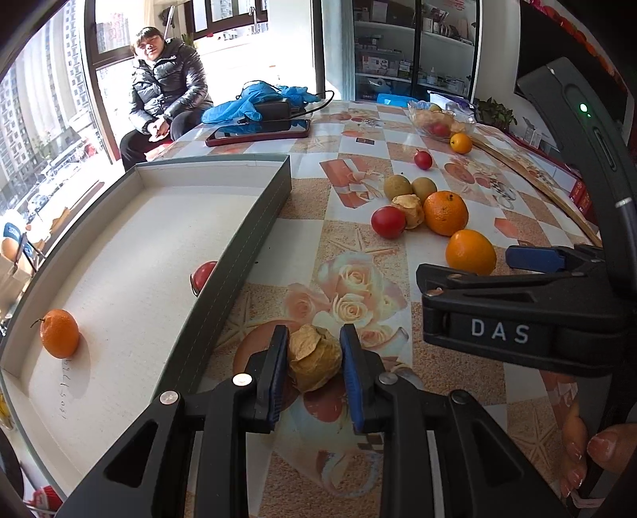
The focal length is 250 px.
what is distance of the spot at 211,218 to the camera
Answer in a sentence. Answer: Looking through the camera, the spot at 211,218 is about 193 millimeters away.
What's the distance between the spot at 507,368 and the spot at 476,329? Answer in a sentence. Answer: The direct distance between the spot at 507,368 and the spot at 476,329 works out to 78 millimeters.
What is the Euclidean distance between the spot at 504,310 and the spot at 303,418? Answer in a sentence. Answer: In the real scene, the spot at 504,310 and the spot at 303,418 are separated by 96 millimeters, point to point.
